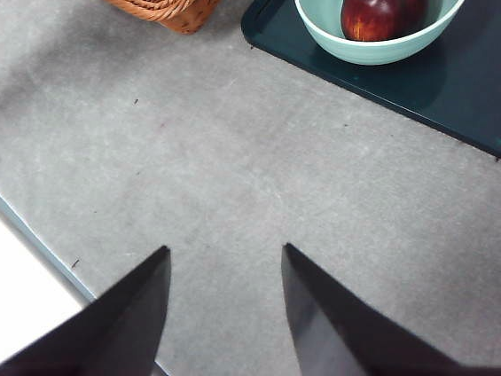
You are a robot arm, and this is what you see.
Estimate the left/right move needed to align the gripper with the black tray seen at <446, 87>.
0.166 m right.

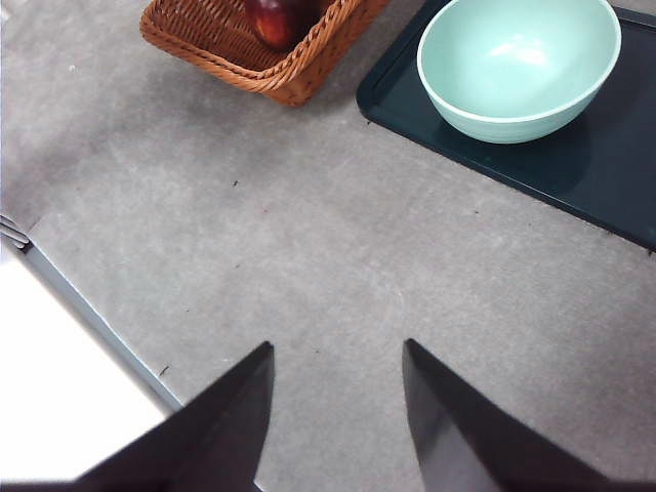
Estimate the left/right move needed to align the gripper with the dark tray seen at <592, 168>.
0.168 m right.

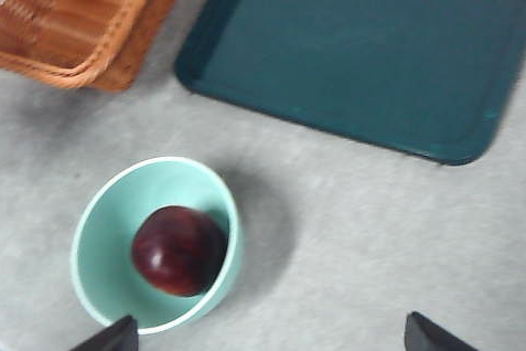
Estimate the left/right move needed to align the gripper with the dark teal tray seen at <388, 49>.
0.089 m right.

